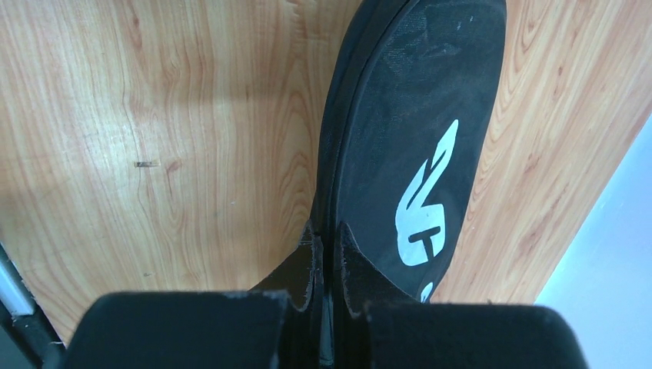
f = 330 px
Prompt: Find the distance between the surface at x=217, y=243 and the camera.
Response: 0.235m

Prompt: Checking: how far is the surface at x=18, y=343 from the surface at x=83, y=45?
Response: 0.183m

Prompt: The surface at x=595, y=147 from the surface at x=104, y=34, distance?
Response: 0.539m

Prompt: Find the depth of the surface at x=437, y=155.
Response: 0.211m

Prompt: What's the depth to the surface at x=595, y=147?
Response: 0.438m

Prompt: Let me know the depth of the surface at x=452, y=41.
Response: 0.190m

